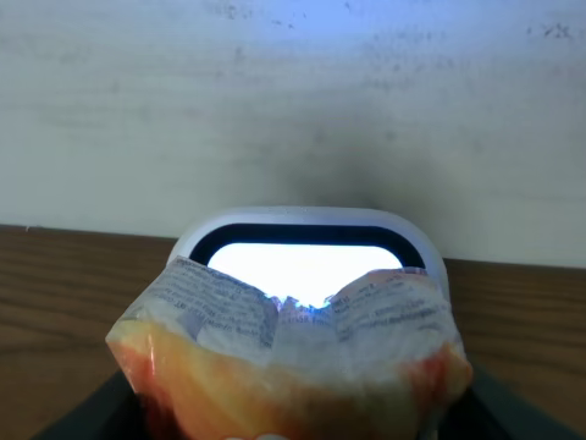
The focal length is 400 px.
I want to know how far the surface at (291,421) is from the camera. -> ~6.1 centimetres
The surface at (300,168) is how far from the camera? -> ~17.9 centimetres
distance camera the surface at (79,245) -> ~24.0 centimetres
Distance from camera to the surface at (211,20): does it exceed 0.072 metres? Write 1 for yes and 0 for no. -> 1
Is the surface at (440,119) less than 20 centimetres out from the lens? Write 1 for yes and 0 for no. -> 1
